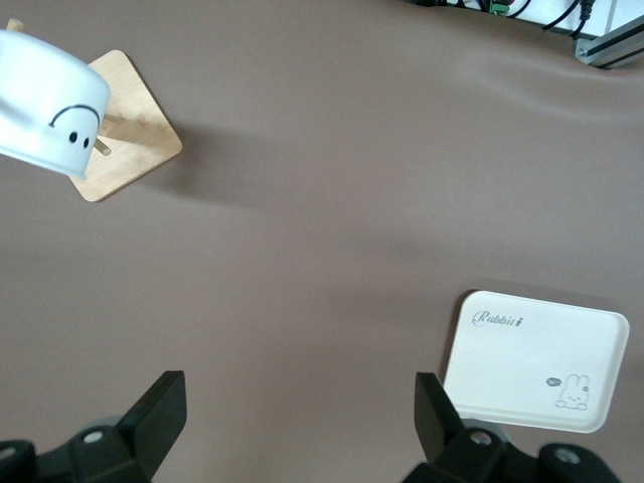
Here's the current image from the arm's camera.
Estimate the true distance between the point at x=310, y=194 and the point at x=448, y=189. [mm] Roughly is fine. Format: JSON -> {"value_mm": 219}
the camera and the point at x=442, y=214 less than 1000 mm apart? Format: JSON -> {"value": true}
Guess how far the point at x=610, y=333 is from the lens. [mm] Roughly is fine. Format: JSON -> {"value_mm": 673}
What's the camera depth reading for the point at x=106, y=336 in mm? Roughly is fine. Format: JSON -> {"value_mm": 594}
How far apart, point to point, are the point at x=106, y=336 and the point at x=610, y=333 in mm? Roughly is fine. Format: JSON -> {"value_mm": 836}
